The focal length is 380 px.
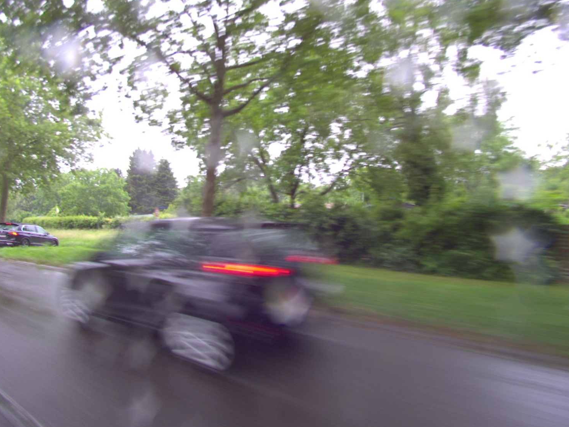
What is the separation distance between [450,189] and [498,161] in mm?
11370

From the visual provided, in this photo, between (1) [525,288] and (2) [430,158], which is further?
(2) [430,158]

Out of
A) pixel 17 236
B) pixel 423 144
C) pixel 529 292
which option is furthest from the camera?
pixel 17 236

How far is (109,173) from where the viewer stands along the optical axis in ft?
194

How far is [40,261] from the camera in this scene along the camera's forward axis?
12.4 m

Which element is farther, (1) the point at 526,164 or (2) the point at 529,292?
(1) the point at 526,164

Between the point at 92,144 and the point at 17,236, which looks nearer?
the point at 17,236

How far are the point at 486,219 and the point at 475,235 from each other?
82 cm

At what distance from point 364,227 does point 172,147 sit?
9.85m

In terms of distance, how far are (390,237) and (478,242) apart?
12.4 ft

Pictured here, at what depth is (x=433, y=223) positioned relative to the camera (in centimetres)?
1692

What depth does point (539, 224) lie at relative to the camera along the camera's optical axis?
1532cm

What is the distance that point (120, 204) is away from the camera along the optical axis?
57.5 metres

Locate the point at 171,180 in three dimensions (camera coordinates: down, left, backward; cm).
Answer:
(-661, 2346, -7742)

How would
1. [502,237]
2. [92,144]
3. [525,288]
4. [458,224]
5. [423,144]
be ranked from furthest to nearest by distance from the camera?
[92,144], [423,144], [458,224], [502,237], [525,288]

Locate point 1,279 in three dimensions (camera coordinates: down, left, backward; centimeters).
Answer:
(168, 736, -932)

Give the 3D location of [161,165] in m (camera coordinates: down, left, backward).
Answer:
(-9.56, 25.55, -77.45)

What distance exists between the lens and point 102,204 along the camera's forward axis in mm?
55654

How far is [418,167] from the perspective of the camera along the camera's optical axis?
1957 cm

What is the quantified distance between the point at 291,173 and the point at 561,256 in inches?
521

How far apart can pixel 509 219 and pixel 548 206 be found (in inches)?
55.9

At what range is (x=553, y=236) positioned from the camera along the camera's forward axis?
15626 millimetres

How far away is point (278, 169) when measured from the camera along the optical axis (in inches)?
881
